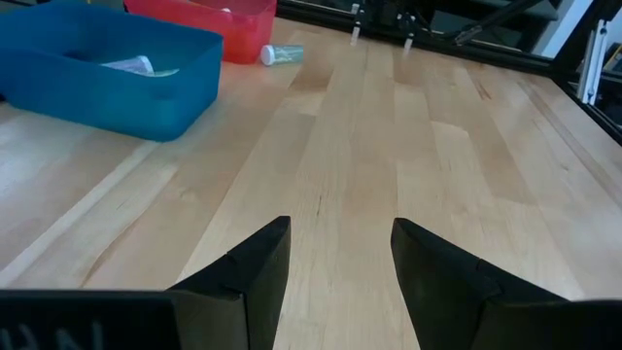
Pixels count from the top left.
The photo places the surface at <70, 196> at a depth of 0.22 metres.
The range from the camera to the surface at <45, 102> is 0.28 metres.
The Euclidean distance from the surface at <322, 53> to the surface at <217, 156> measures 0.33 metres.
